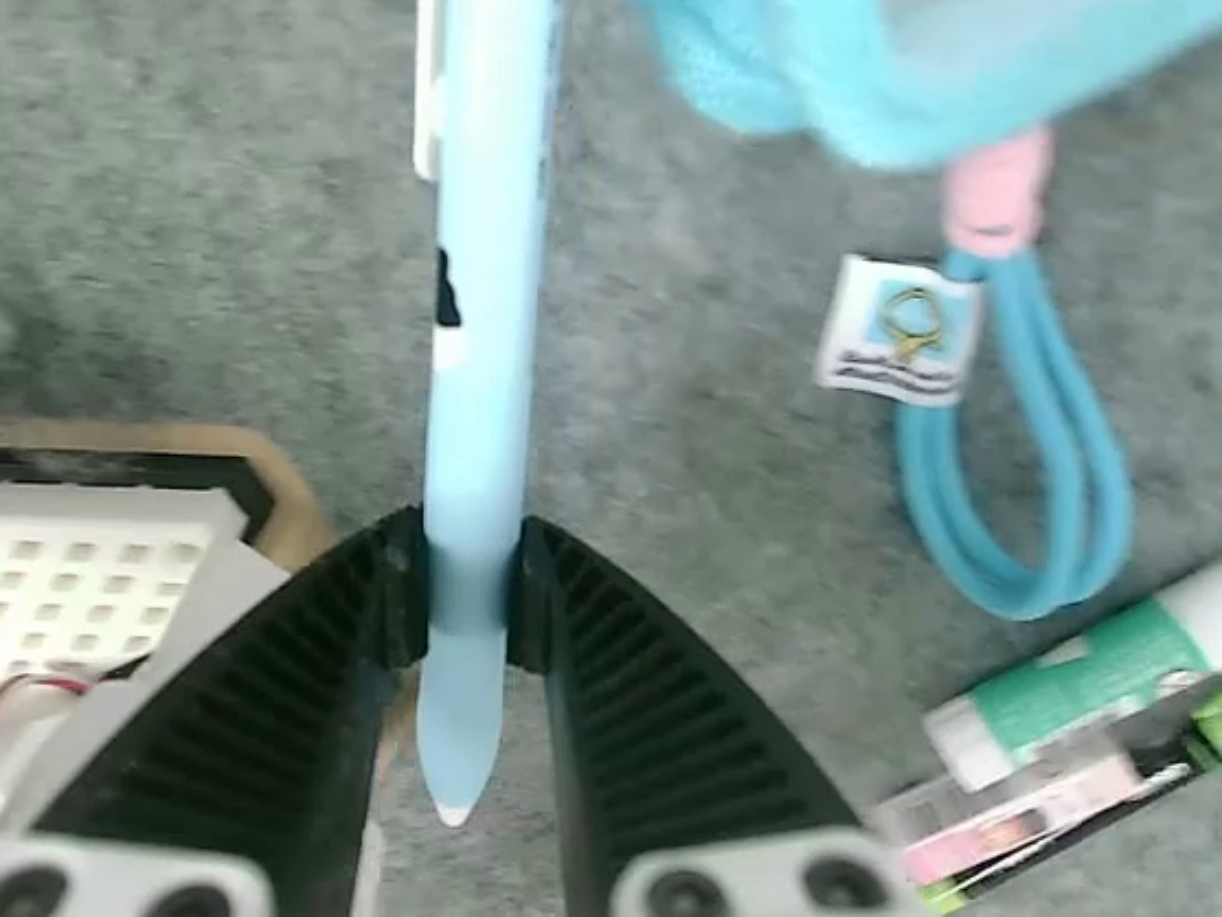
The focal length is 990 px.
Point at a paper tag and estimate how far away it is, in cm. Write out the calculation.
Position in the image: (898, 330)
Edge pixels: (827, 315), (973, 347)
Size in the image = √((973 - 827)² + (347 - 315)²) = 149 px
Physical size ≈ 3.2 cm
Depth = focal length · physical size / size in the image = 990 · 3.2 / 149 = 21.3 cm
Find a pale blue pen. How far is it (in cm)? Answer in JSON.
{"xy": [488, 191], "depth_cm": 10.7}
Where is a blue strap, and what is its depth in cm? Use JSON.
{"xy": [1045, 455], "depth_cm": 21.3}
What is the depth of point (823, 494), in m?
0.218
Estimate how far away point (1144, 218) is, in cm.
19.5
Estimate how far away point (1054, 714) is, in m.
0.227
